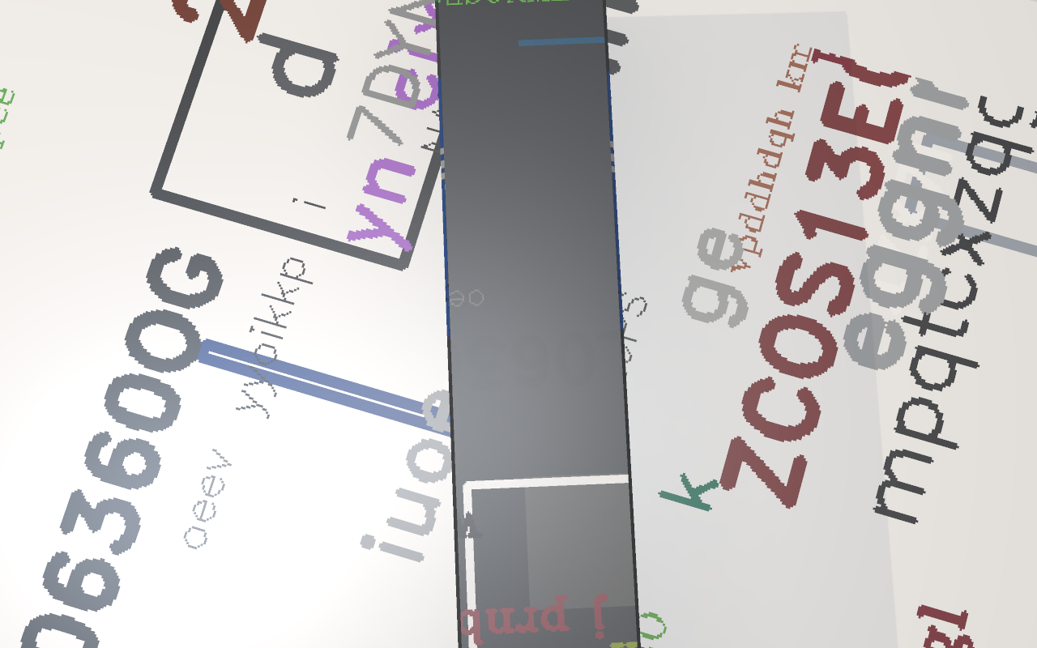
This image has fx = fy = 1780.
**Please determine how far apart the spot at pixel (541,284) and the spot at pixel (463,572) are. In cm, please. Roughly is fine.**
approximately 7 centimeters

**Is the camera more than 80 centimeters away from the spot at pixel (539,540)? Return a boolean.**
false

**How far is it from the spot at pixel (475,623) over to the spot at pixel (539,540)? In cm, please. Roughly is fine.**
approximately 2 centimeters

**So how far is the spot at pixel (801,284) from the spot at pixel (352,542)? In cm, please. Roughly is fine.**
approximately 13 centimeters

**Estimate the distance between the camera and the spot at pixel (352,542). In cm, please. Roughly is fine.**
approximately 43 centimeters

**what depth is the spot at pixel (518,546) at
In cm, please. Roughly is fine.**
approximately 39 centimeters

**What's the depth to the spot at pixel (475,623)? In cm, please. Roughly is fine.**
approximately 38 centimeters

